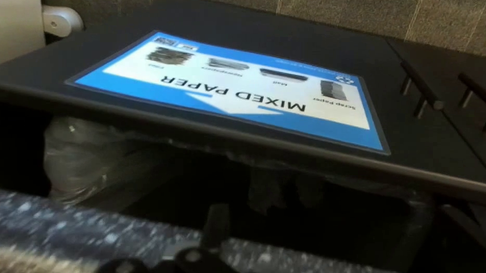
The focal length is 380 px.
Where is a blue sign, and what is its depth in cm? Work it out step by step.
Position in the image: (307, 99)
Edges: (111, 58), (374, 114)
Size in pixels = sqrt((374 - 111)^2 + (114 - 58)^2) = 269 px
Actual size: about 28.7 cm
Distance from the camera = focal length * actual size / size in pixels = 380 * 28.7 / 269 = 40.5 cm
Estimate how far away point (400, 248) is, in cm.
38.9
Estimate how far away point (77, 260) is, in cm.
16.2
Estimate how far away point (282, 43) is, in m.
0.59
